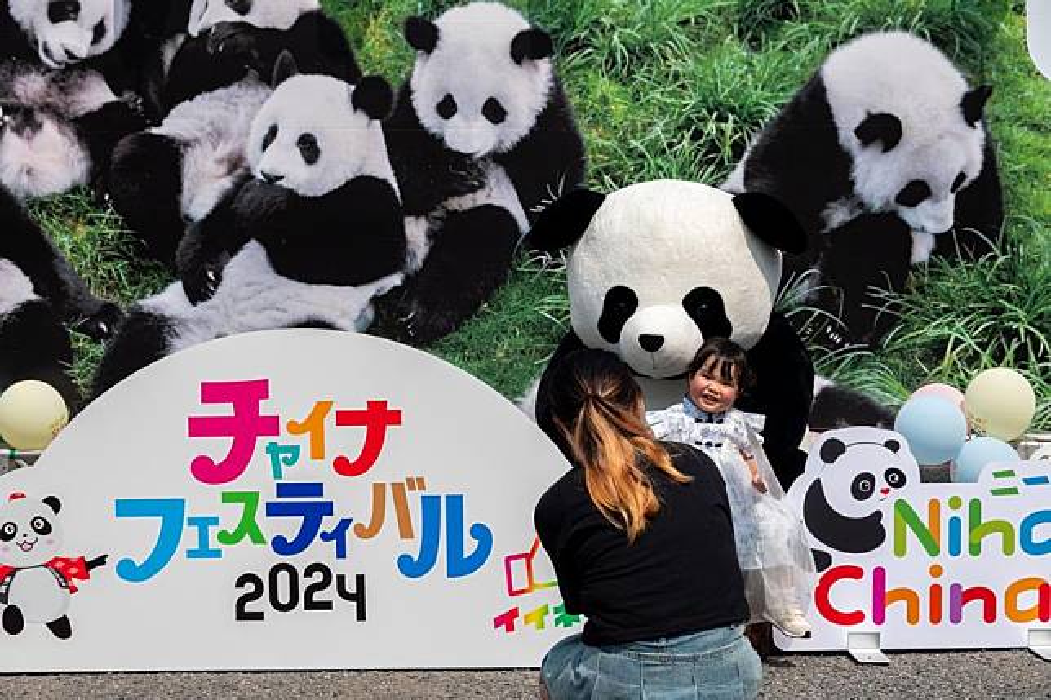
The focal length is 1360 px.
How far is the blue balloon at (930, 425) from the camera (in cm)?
462.5
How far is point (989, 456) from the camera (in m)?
4.549
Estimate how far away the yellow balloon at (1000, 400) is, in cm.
485.9
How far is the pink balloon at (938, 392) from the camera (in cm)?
513.1
